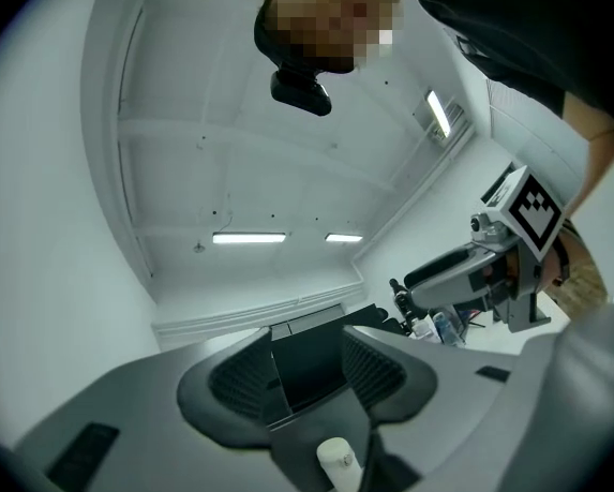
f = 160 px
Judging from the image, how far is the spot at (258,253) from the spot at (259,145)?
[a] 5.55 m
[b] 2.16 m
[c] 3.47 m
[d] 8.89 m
b
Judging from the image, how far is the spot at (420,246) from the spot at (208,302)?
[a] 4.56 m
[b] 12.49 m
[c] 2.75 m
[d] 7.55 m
a
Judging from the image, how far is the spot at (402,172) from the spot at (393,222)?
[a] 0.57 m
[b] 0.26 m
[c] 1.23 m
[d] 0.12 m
c
